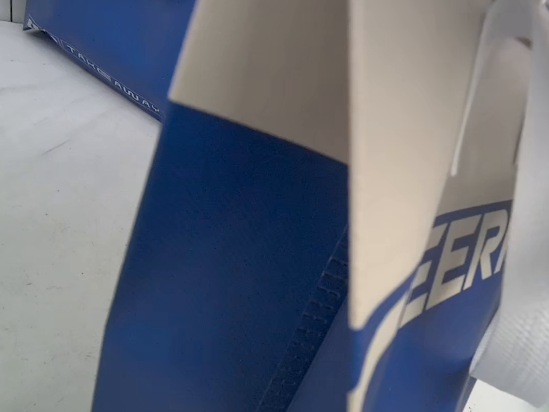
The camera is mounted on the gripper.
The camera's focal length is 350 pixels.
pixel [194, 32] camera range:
2.6 in
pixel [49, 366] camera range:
8.1 in
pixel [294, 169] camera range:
2.9 in
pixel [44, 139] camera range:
13.0 in
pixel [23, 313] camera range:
8.7 in
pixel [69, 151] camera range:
13.1 in
